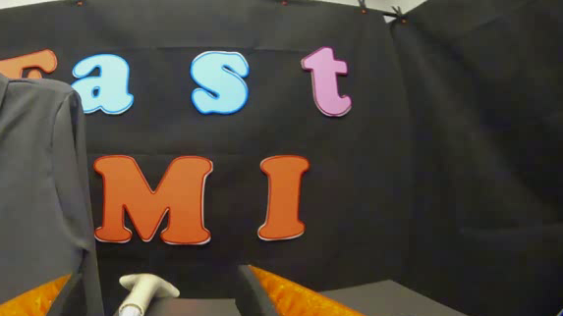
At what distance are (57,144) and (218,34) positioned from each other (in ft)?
3.217

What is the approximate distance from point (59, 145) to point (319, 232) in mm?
984

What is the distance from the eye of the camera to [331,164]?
119.5cm

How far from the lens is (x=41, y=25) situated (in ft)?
3.154

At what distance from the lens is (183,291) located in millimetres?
989

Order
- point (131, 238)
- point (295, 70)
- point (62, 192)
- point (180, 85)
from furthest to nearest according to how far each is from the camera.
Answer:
point (295, 70) → point (180, 85) → point (131, 238) → point (62, 192)

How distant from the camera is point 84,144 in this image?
14.69 inches

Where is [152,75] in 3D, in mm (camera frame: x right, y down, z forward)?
(-447, -347, 1052)

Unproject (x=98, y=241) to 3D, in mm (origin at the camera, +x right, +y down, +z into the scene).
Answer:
(-593, 342, 927)

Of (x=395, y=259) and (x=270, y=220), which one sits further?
(x=395, y=259)

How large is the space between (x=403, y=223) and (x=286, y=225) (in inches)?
20.50

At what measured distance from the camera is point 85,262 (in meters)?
0.328

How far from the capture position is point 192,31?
112.5 cm

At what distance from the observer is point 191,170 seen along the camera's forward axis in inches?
40.87

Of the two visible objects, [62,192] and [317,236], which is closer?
[62,192]

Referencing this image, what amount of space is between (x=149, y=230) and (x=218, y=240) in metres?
0.236

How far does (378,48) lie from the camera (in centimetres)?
132.6

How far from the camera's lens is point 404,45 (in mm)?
1299

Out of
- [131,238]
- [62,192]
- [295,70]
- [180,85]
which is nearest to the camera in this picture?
[62,192]

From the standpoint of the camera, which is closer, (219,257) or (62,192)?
(62,192)

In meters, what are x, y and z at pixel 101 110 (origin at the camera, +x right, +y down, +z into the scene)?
(-0.618, -0.194, 0.983)

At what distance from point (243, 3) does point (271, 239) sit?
1077mm

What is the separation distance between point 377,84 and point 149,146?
95.3 centimetres
